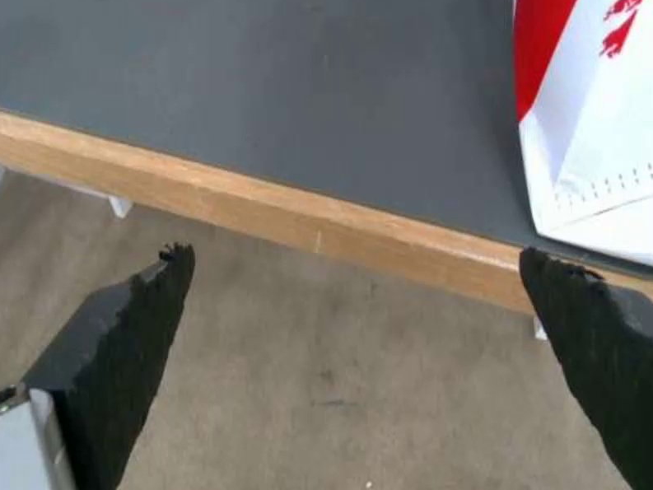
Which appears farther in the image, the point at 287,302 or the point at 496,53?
the point at 287,302

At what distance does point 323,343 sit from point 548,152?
2.884ft

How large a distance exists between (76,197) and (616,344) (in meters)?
1.429

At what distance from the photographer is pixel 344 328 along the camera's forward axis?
105.7cm

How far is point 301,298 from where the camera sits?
1105mm

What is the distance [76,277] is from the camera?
108.0 centimetres

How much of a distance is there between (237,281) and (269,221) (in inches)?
36.78

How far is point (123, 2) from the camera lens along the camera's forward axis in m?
0.330

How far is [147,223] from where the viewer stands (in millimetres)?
1196

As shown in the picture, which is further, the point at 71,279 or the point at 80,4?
the point at 71,279

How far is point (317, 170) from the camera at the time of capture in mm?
225

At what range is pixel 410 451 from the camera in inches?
34.98

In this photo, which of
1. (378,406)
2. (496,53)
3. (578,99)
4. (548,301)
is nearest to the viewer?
(548,301)

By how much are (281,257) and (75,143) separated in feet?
3.121

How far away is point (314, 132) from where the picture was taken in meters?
0.243

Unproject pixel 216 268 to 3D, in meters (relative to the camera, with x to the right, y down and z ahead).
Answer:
(-0.311, 0.053, 1.141)

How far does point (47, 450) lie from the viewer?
6.4 centimetres

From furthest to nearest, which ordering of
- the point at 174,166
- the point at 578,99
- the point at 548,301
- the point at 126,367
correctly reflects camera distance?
the point at 174,166
the point at 578,99
the point at 548,301
the point at 126,367

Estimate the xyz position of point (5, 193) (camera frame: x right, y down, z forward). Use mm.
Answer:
(-979, -119, 1226)

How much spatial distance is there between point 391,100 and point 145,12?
0.674 feet

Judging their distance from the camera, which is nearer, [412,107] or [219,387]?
[412,107]

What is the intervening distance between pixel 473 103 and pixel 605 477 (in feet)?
3.024

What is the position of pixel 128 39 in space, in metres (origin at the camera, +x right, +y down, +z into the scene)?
(-0.145, -0.113, 0.299)
